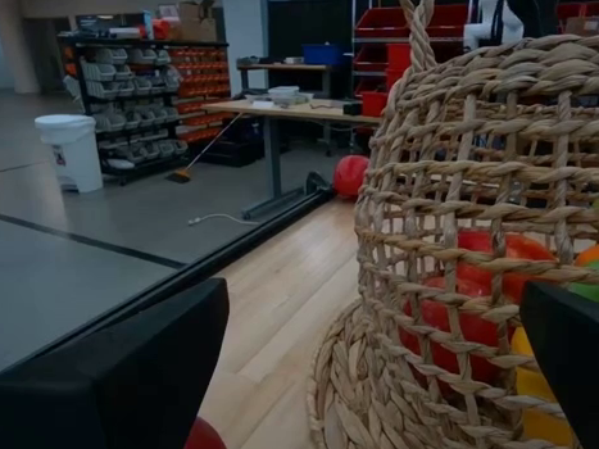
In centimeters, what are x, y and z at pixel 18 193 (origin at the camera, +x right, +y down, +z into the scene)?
(-242.2, -27.2, 387.1)

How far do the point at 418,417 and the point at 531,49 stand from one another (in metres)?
0.22

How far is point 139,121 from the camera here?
13.461 feet

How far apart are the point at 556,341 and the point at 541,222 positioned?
0.09 m

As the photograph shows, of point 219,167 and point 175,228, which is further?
point 219,167

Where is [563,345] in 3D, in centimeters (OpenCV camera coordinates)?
(5.8, 2.7, 8.4)

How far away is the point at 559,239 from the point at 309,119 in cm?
236.4

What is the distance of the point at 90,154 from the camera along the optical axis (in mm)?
3644

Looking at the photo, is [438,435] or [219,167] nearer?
[438,435]

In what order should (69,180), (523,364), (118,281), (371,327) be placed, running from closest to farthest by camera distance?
(523,364) < (371,327) < (118,281) < (69,180)

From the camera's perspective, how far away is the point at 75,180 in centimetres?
364.3

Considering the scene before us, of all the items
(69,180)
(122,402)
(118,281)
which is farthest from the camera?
(69,180)

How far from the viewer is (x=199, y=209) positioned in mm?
3371

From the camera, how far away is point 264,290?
1.529ft

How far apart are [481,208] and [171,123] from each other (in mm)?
4519

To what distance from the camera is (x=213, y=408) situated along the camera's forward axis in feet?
1.03

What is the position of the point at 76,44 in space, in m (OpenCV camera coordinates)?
(-1.823, -1.484, 3.625)

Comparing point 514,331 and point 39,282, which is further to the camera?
point 39,282

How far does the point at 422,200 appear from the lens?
20.4 cm

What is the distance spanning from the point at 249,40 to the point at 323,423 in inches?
193.30

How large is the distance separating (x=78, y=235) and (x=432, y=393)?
314.2cm

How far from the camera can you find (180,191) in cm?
382.3

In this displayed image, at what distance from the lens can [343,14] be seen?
4.30 metres
